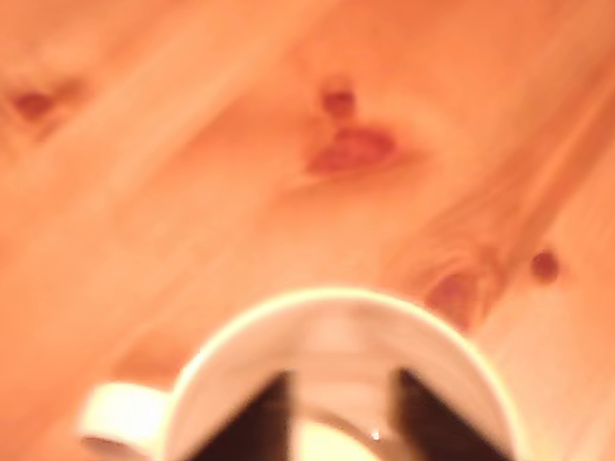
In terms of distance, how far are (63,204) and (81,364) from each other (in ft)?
0.21

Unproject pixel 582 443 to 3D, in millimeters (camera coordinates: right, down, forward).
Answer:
(88, 69, 240)

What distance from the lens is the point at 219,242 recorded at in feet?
0.91

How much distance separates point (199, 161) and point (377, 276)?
0.278 feet

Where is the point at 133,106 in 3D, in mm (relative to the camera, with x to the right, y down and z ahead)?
(-72, -51, 307)

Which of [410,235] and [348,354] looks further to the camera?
[410,235]

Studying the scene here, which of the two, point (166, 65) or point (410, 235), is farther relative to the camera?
point (166, 65)

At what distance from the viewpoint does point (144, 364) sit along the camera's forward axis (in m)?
0.25

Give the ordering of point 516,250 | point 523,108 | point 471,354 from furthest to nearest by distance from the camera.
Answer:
point 523,108
point 516,250
point 471,354

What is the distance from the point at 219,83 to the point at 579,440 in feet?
0.64

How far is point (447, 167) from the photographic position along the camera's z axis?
0.958ft

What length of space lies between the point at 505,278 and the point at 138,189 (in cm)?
14.2

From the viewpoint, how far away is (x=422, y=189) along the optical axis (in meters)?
0.29

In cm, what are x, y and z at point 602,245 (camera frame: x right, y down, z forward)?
(10.9, 0.5, 27.5)

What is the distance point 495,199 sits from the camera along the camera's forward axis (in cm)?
28.5

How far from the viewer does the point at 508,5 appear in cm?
33.4

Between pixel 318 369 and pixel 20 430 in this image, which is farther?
pixel 20 430

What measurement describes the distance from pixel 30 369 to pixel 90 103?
113mm

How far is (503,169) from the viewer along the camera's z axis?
11.48 inches

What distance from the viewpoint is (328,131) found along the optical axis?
30.1 cm

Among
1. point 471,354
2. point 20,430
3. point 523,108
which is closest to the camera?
point 471,354

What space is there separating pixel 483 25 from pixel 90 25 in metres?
0.17

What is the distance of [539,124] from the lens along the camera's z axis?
0.30 m
